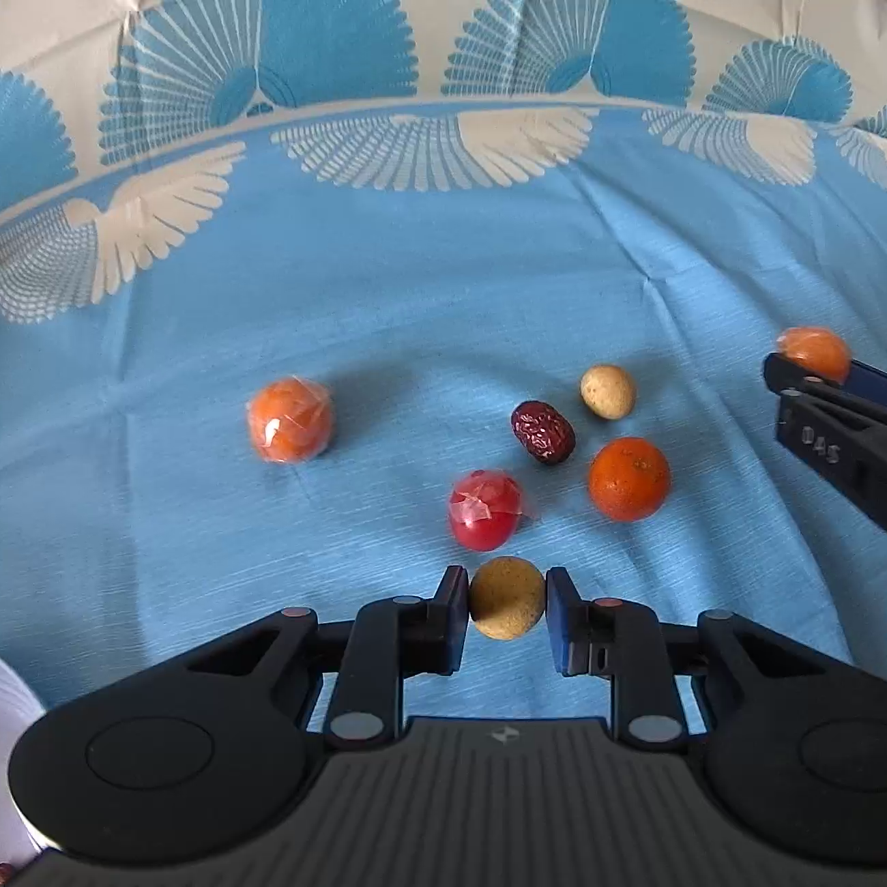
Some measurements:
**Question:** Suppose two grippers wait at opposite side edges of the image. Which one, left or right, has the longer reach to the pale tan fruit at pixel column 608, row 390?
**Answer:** Left

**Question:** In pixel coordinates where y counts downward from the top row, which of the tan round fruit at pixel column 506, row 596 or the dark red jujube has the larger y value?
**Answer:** The tan round fruit

